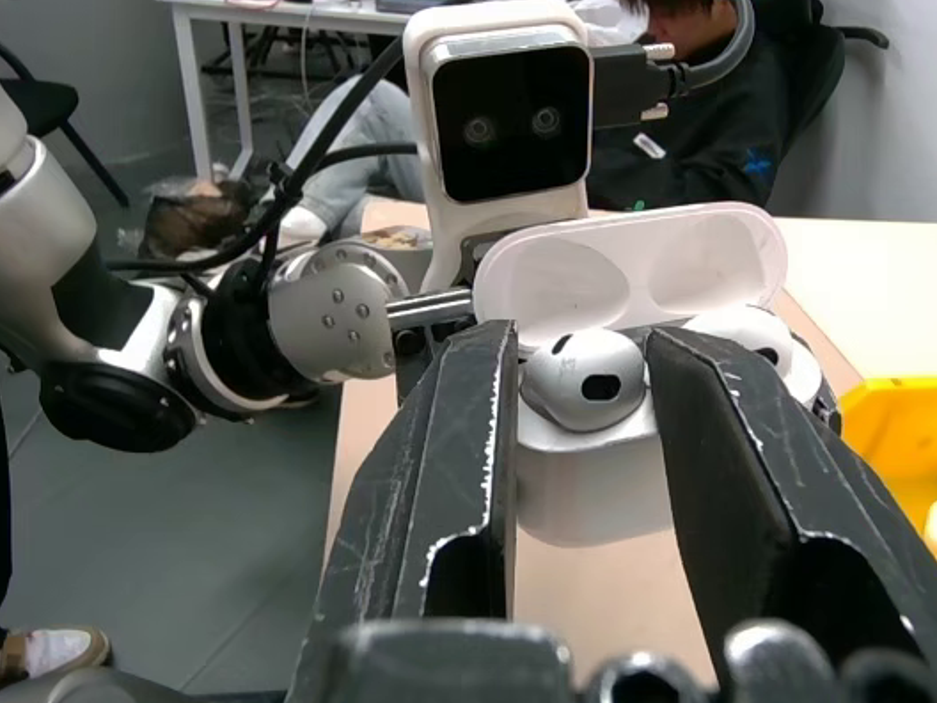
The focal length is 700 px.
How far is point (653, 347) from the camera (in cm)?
9.2
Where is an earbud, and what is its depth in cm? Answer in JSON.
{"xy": [584, 380], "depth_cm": 10.8}
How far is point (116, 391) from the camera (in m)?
0.298
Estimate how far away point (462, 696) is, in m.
0.042
